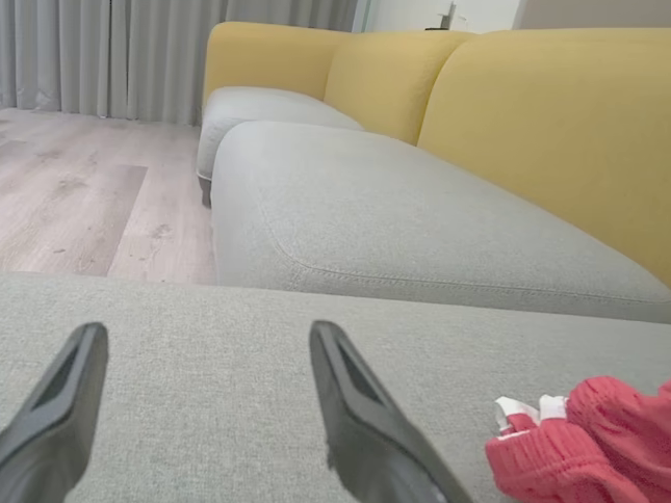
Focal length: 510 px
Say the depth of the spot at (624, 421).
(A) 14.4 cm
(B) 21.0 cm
B

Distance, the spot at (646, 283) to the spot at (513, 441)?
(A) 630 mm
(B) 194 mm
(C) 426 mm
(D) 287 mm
A

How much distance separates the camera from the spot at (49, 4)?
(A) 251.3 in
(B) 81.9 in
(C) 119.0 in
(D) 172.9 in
C

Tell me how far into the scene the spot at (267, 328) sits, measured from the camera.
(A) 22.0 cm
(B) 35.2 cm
B

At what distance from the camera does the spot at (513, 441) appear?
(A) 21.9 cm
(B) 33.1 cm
A

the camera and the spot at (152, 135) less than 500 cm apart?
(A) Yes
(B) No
A

